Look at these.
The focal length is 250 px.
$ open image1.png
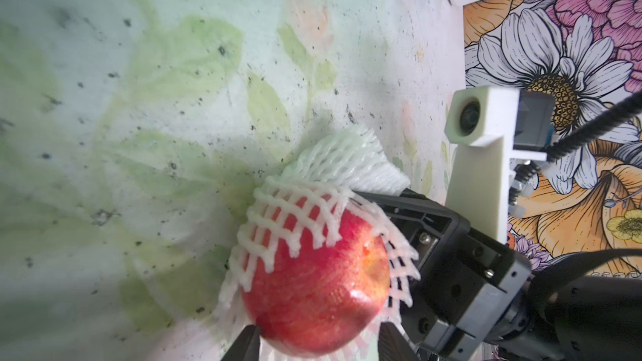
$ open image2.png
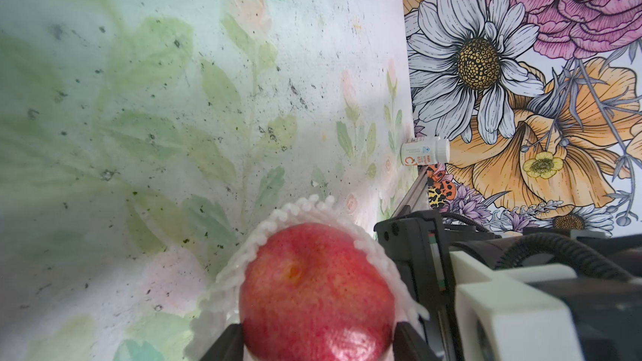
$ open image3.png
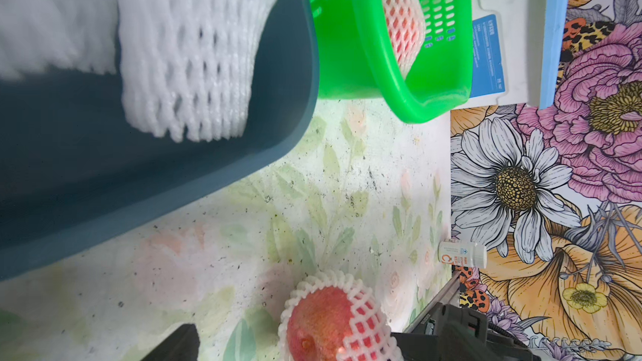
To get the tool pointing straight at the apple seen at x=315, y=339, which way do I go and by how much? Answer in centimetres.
Left 0.5 cm, then down 6.0 cm.
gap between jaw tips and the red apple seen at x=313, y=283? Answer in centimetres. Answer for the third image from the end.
Roughly 2.1 cm.
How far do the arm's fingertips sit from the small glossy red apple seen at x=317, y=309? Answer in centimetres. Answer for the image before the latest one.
Roughly 2.0 cm.
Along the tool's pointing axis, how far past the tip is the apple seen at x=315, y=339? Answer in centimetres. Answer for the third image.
Roughly 4.2 cm.
